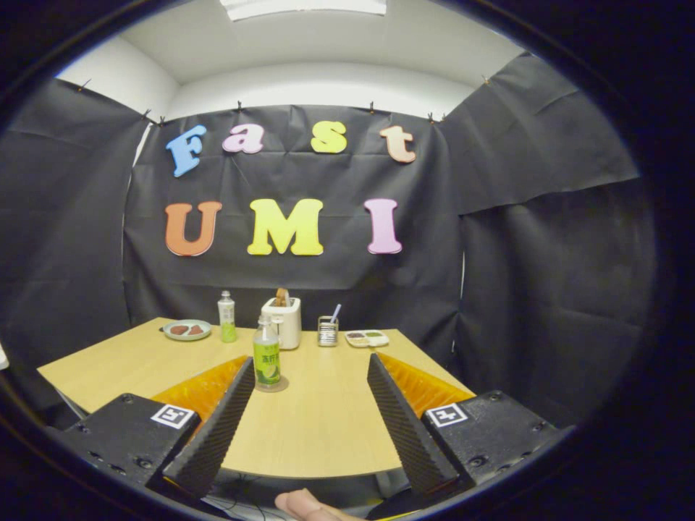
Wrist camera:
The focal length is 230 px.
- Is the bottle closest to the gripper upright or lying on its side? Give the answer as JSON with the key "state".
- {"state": "upright"}
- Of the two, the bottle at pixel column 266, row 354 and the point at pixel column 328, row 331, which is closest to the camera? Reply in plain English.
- The bottle, by the look of it.
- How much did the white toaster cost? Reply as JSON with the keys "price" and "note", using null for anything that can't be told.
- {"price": null, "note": "The photo doesn't show what the toaster cost."}
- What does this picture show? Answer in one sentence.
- A fisheye view past two black gripper jaws shows a light wooden table with bottles, a toaster and dishes on it, in front of black sheets decorated with colourful letters.
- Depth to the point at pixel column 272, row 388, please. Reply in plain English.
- The camera is 45.4 cm from the point at pixel column 272, row 388.
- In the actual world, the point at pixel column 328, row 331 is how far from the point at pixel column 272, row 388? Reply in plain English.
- I get 35.2 cm.
